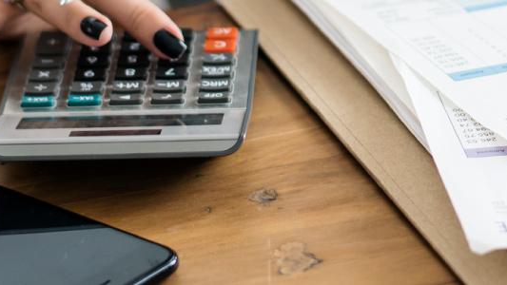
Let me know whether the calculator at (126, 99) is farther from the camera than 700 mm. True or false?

False

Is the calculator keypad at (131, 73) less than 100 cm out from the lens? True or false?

True

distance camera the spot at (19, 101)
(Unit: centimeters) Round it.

47

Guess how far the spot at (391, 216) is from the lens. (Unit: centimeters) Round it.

42

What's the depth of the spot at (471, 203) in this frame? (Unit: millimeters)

377

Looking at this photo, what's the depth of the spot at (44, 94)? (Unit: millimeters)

470

